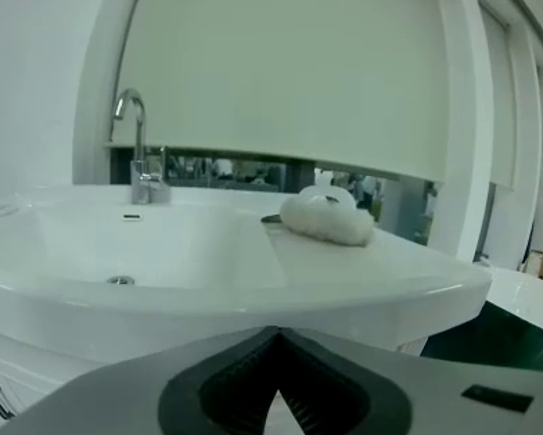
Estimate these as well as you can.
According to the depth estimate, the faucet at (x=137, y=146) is 44.9 centimetres from the camera.
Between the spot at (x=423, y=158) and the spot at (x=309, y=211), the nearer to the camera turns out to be the spot at (x=309, y=211).
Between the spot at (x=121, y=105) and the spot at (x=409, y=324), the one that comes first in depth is the spot at (x=409, y=324).
